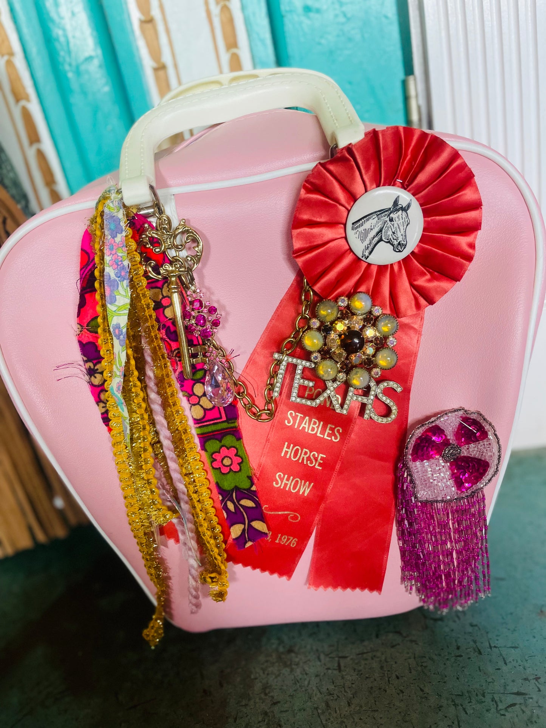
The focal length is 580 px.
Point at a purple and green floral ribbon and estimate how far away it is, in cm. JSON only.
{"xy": [202, 410], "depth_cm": 32.5}
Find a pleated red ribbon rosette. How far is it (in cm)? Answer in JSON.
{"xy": [399, 294], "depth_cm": 30.9}
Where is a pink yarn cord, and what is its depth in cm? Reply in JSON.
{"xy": [178, 484], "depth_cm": 33.4}
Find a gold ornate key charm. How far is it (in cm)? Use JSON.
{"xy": [174, 267], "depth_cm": 30.7}
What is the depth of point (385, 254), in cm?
30.2
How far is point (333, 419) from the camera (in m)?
0.328
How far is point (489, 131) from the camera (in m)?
0.448
